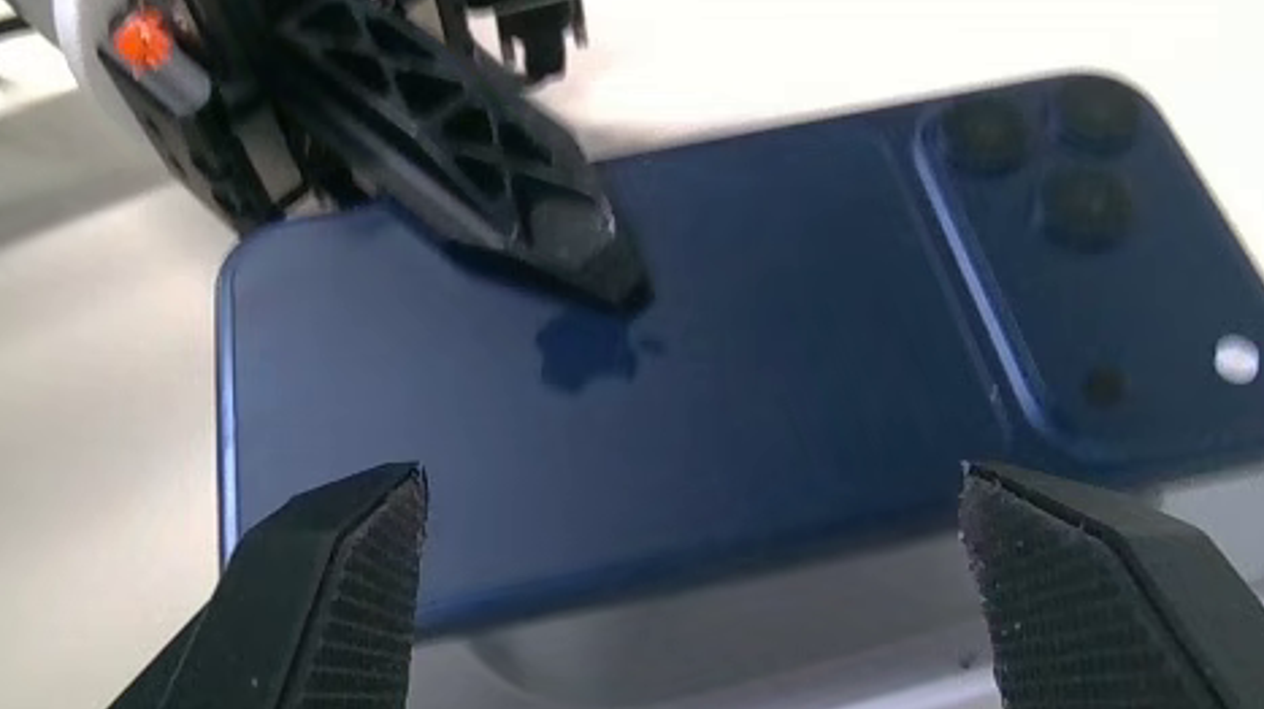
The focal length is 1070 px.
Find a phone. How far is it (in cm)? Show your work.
Pixel: (916, 290)
Edges: (220, 458), (1245, 257)
Span in pixels = sqrt((1245 - 220)**2 + (458 - 257)**2) = 1045 px
Physical span ~ 15.8 cm
Depth = focal length * physical span / span in pixels = 1070 * 15.8 / 1045 = 16.2 cm
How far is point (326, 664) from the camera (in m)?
0.070
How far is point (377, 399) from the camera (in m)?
0.158
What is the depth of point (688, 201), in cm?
17.1
